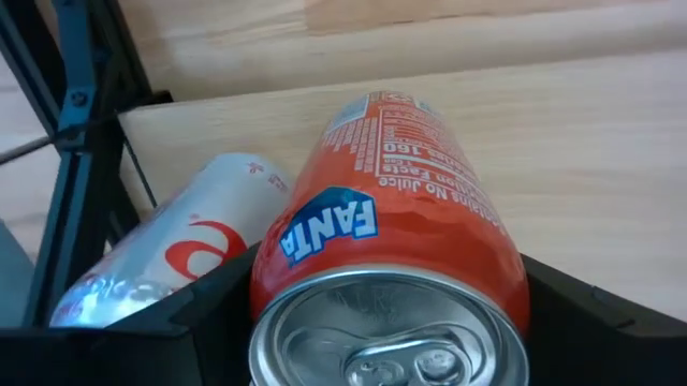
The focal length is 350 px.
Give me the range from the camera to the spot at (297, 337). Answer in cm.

It's 7.0 cm away.

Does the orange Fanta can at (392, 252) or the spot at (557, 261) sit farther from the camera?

Probably the spot at (557, 261).

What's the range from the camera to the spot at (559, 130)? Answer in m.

Close to 0.173 m.

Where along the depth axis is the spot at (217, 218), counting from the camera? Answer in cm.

About 13.8 cm.

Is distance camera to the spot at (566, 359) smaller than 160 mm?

Yes.

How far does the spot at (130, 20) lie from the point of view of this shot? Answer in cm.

Around 21.3 cm.

